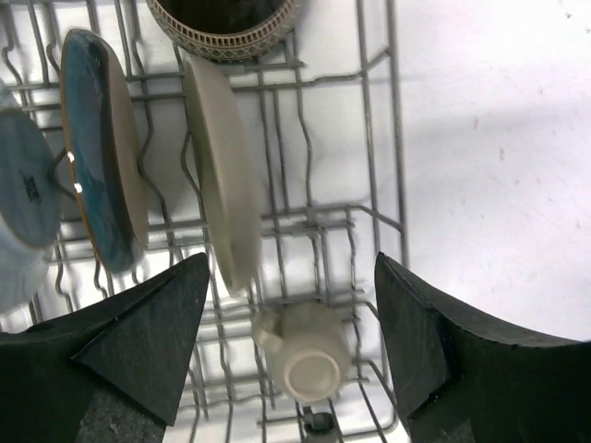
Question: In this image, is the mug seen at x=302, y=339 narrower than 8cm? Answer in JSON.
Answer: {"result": true}

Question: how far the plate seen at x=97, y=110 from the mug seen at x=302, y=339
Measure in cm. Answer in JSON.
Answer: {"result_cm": 18.9}

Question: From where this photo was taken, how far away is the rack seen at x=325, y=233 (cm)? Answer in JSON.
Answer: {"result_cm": 30.4}

